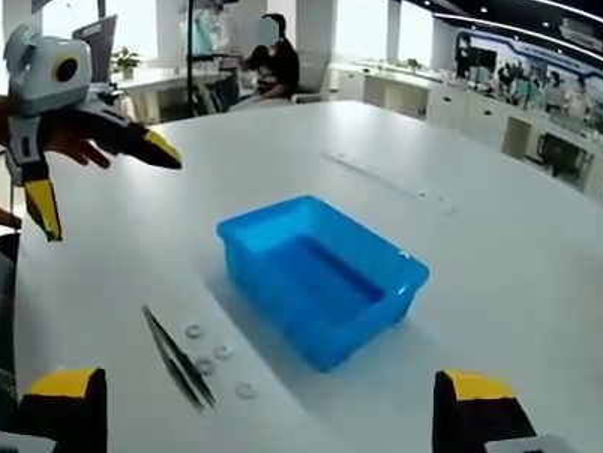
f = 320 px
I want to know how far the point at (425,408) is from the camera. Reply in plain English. That's 0.20 meters.
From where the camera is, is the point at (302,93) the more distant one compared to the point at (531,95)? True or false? false
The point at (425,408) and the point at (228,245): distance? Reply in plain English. Straight line: 0.22 meters.
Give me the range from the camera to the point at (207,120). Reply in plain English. The depth is 0.86 meters.
